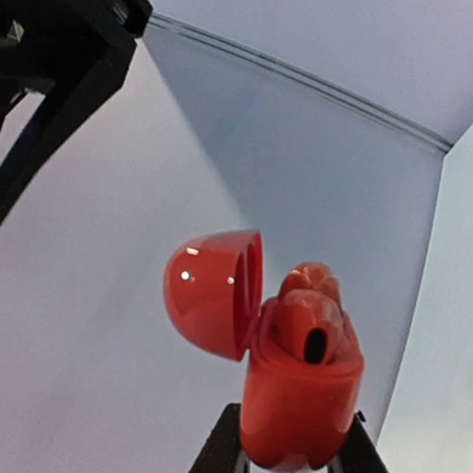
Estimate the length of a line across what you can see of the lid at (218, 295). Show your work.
Real size ≈ 2.1 cm
Endpoints: (165, 295), (261, 295)
Size in the image = 261 − 165 = 96 px
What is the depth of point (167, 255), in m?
0.694
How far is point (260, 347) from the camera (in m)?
0.070
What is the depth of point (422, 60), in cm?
84.1
